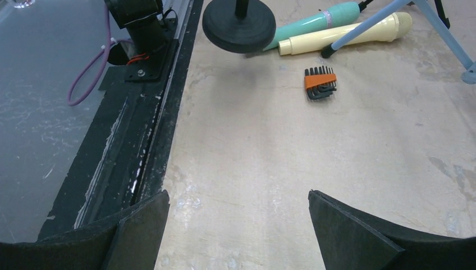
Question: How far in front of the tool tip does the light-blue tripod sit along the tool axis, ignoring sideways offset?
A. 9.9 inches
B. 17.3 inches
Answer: A

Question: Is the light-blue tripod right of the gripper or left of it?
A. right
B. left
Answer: A

